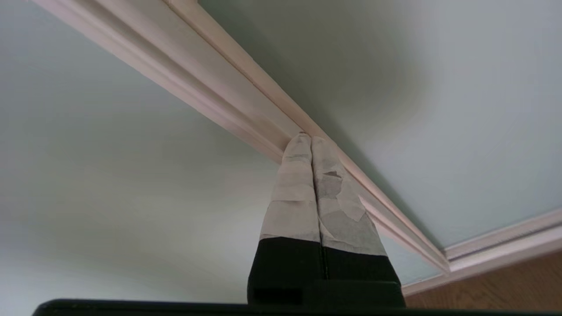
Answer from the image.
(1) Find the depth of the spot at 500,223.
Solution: 59.3 cm or so.
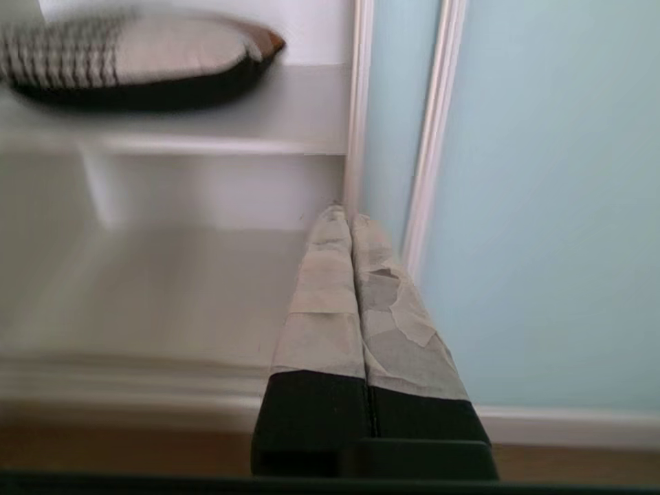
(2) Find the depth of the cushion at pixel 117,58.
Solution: 56.8 cm or so.
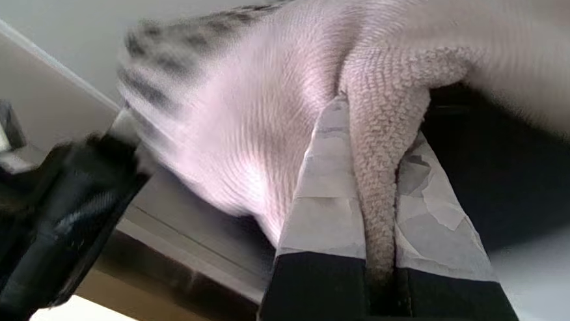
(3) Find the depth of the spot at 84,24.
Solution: 47.1 cm or so.
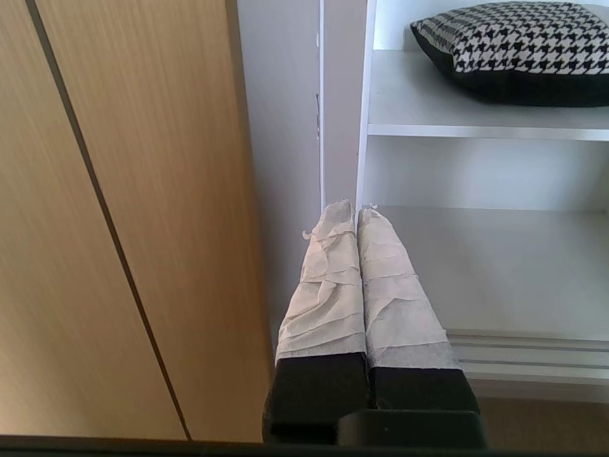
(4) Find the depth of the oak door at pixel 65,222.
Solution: 41.8 cm or so.
